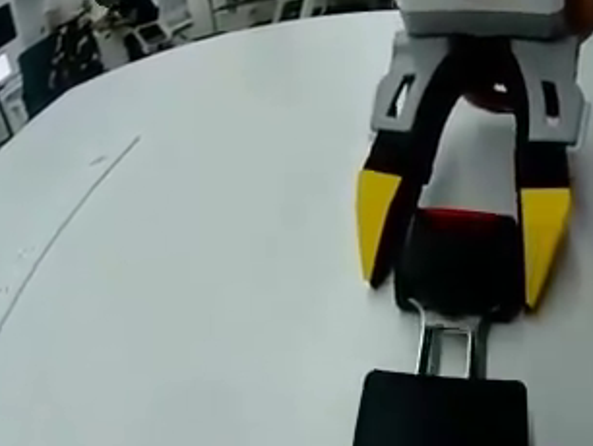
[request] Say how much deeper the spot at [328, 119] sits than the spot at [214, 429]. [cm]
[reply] 18.0 cm
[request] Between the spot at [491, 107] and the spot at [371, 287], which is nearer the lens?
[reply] The spot at [371, 287]
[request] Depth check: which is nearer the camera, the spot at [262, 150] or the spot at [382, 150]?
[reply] The spot at [382, 150]
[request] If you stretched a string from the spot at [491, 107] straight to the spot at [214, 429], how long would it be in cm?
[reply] 22.6 cm
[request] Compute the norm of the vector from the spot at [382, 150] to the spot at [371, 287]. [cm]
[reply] 6.3 cm
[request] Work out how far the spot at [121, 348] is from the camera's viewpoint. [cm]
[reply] 19.3 cm
